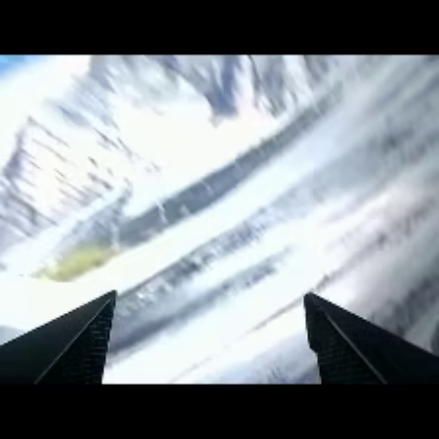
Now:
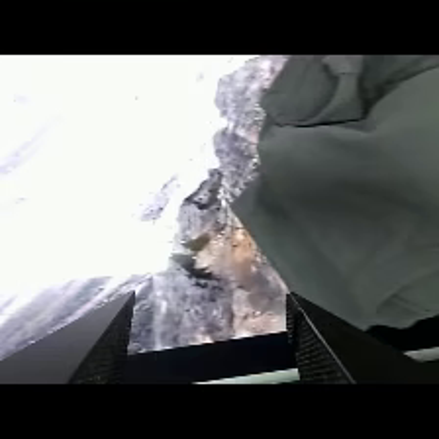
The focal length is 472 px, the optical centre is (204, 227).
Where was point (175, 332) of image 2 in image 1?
out of view
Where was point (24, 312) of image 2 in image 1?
out of view
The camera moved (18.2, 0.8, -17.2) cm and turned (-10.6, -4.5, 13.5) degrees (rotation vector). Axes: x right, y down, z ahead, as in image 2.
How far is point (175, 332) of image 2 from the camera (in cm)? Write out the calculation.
Same point in image 1: out of view, so can't triangulate
Depth by eye ≈ 44.6 cm
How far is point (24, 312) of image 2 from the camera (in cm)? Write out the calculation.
Same point in image 1: out of view, so can't triangulate
Depth by eye ≈ 44.3 cm
